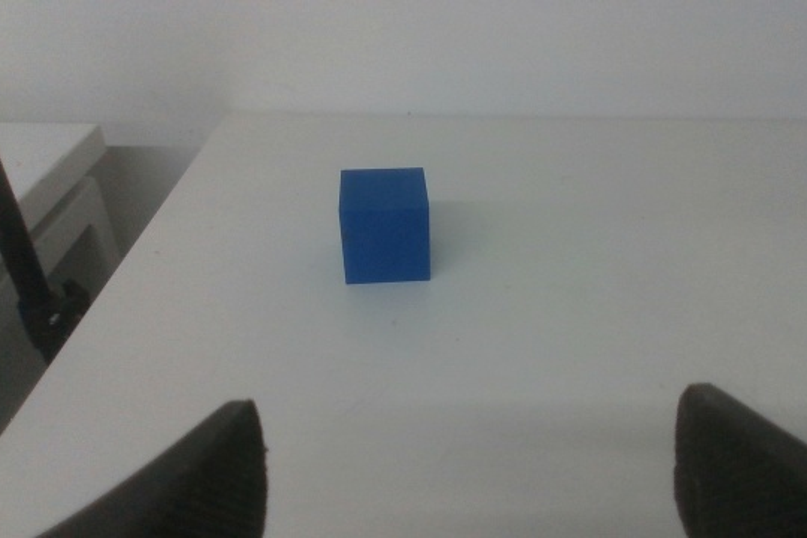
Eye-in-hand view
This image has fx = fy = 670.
fingertips → the blue cube at column 386, row 224 (metres): 0.270
